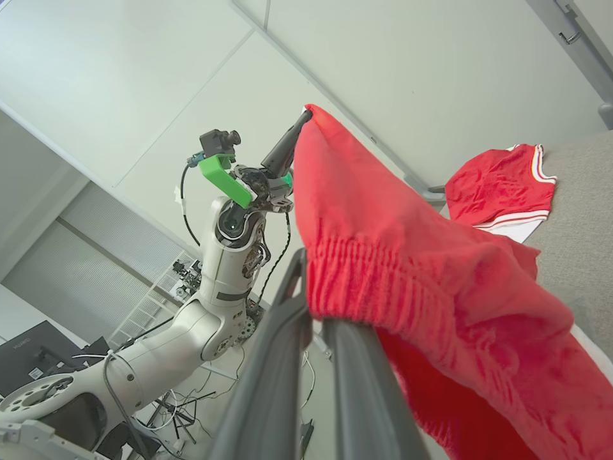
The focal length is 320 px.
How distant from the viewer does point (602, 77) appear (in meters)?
0.667

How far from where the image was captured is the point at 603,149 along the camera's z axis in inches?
17.08

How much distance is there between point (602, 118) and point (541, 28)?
11.04 inches

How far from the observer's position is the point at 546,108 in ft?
2.693

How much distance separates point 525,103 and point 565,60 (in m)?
0.163

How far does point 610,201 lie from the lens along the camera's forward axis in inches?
14.52

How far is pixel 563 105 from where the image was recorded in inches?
30.76

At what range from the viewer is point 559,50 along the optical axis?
676mm

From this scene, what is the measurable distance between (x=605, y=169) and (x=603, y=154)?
0.038 metres

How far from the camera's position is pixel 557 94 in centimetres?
76.9

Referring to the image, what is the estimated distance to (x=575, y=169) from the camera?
0.453 m

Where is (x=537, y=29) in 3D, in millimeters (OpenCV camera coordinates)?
(510, -443, 666)

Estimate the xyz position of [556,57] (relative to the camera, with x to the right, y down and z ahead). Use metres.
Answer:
(0.573, -0.396, 0.694)

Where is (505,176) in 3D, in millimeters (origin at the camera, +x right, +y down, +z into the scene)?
(362, -98, 565)

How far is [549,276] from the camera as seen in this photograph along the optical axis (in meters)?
0.380
